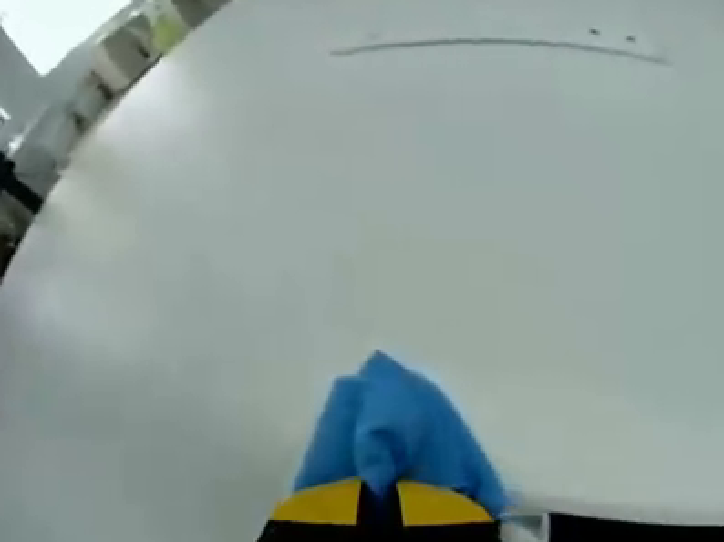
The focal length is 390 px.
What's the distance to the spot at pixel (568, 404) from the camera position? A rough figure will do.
12cm

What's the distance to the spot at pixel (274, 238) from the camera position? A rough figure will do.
21cm

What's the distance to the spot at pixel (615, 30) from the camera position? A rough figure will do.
25cm

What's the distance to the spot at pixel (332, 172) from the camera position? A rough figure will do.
23cm

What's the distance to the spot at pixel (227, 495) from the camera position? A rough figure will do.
14cm

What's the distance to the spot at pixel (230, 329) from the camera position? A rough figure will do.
19cm

